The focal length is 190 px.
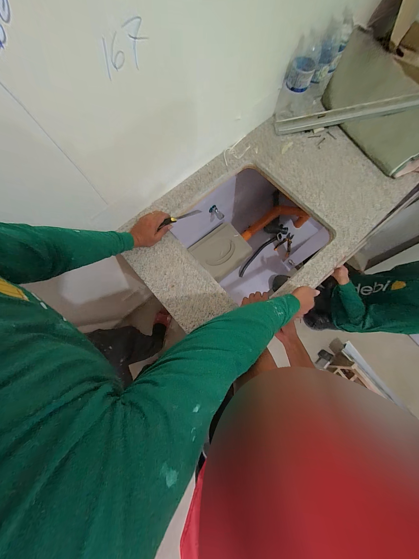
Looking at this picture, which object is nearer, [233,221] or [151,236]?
[151,236]

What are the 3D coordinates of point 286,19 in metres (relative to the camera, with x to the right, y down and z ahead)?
(0.191, -0.643, 0.472)

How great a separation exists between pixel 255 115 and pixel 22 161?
705 mm

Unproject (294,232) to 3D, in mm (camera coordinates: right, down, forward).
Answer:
(622, -340, 1388)

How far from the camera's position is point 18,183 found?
37.8 centimetres

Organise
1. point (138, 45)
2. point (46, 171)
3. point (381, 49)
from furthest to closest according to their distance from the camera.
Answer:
point (381, 49) → point (46, 171) → point (138, 45)

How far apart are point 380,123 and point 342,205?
0.370m

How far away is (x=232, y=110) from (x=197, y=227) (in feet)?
1.531

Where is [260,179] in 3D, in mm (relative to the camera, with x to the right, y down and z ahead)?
(273, -537, 1022)

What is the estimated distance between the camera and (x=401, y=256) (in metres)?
1.253

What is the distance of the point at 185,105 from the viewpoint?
1.644ft

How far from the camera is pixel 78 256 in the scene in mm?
444

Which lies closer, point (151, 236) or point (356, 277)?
point (151, 236)

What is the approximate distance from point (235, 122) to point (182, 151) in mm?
213

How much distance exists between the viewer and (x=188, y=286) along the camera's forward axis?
2.022 feet

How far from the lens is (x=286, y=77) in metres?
0.643

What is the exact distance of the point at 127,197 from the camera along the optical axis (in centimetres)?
59.8

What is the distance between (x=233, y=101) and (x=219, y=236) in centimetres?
62.4

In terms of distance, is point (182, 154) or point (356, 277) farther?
point (356, 277)

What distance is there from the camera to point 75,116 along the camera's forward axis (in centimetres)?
37.7

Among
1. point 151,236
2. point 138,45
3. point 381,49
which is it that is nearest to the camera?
point 138,45

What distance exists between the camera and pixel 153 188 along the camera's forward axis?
0.658m

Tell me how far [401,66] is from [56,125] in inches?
48.97
